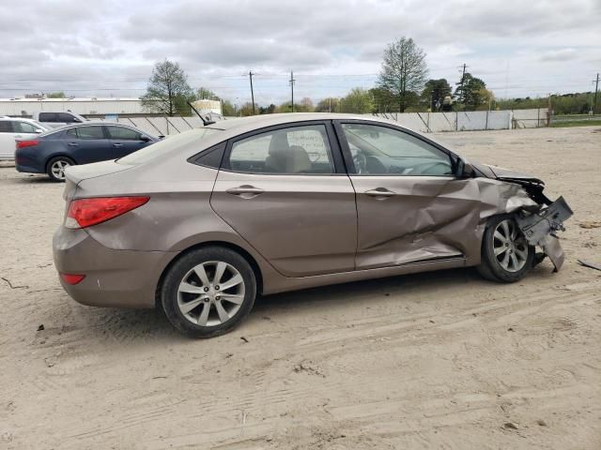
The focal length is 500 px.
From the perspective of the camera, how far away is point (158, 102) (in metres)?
58.4

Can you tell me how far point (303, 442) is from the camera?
257 cm

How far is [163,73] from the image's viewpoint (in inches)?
2277

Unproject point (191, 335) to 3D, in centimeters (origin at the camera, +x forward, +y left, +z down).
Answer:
(368, 80, 81)

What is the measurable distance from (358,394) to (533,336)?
4.93 ft

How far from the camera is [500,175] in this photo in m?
4.67

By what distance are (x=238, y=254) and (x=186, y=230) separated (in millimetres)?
442

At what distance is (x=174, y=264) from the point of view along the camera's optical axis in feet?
11.6

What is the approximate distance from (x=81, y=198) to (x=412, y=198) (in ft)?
8.48

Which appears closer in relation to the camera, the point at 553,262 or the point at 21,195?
the point at 553,262

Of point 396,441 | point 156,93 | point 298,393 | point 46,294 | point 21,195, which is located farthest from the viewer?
point 156,93

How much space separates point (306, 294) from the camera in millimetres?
4586

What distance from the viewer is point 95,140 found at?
12.6m

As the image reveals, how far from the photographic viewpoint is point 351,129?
13.9 feet

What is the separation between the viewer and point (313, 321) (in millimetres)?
4012

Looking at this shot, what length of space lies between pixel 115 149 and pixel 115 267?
33.1 ft

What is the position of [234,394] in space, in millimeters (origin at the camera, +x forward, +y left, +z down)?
(3023, 398, 1020)

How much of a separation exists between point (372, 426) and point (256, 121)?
8.10 ft

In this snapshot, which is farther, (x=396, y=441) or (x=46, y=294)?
(x=46, y=294)

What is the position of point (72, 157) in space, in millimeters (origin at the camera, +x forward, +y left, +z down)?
(12367, 5604, -1676)

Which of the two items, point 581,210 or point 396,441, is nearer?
point 396,441

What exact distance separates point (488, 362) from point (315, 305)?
1.54 m

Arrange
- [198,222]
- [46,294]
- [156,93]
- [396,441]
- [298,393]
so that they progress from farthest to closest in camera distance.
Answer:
[156,93]
[46,294]
[198,222]
[298,393]
[396,441]
